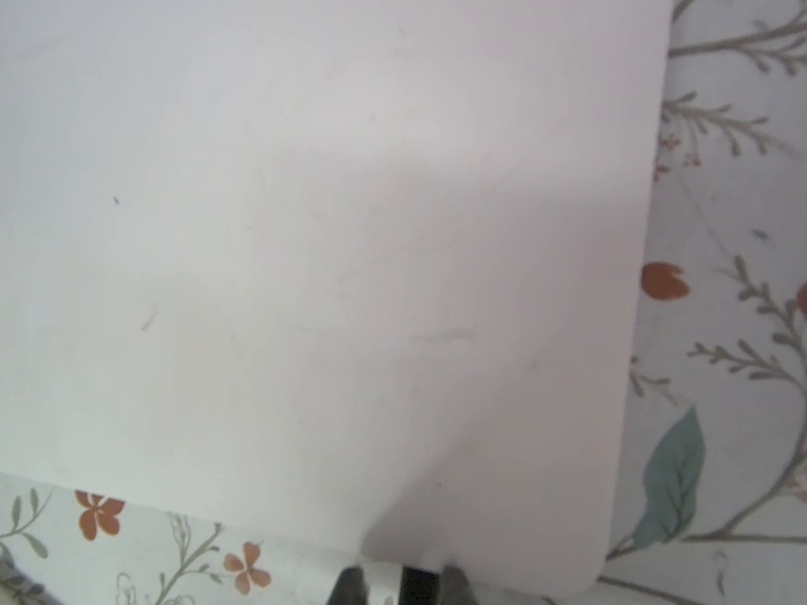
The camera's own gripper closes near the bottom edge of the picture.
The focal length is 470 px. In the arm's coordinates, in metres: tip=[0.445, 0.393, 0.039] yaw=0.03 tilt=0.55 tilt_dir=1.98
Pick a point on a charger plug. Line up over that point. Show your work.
Charger plug: pixel (419, 596)
Where the gripper would land: (409, 587)
Gap right in the image ≈ 0.002 m
Gap up in the image ≈ -0.002 m
Image right, in the arm's axes = (cos(yaw), sin(yaw)) = (cos(0.03), sin(0.03)) = (1.000, 0.030)
Image up, in the arm's axes = (-sin(yaw), cos(yaw)) = (-0.030, 1.000)
Move = gap right · image right + gap up · image up = 0.002 · (1.000, 0.030) + (-0.002) · (-0.030, 1.000) = (0.002, -0.002) m
New position = tip + move = (0.445, 0.393) + (0.002, -0.002) = (0.447, 0.391) m
Distance to move = √(0.002² + (-0.002)²) = 0.003 m
Already lined up (within 0.02 m)? 0.003 < 0.02, so yes
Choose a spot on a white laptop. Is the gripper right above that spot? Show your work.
White laptop: pixel (209, 215)
Where the gripper would land: (409, 587)
Gap right in the image ≈ -0.041 m
Gap up in the image ≈ 0.073 m
Image right, in the arm's axes = (cos(yaw), sin(yaw)) = (cos(0.03), sin(0.03)) = (1.000, 0.030)
Image up, in the arm's axes = (-sin(yaw), cos(yaw)) = (-0.030, 1.000)
Move = gap right · image right + gap up · image up = -0.041 · (1.000, 0.030) + 0.073 · (-0.030, 1.000) = (-0.043, 0.072) m
New position = tip + move = (0.445, 0.393) + (-0.043, 0.072) = (0.402, 0.465) m
Distance to move = √((-0.043)² + 0.072²) = 0.084 m
Lined up (within 0.02 m)? 0.084 ≥ 0.02, so no
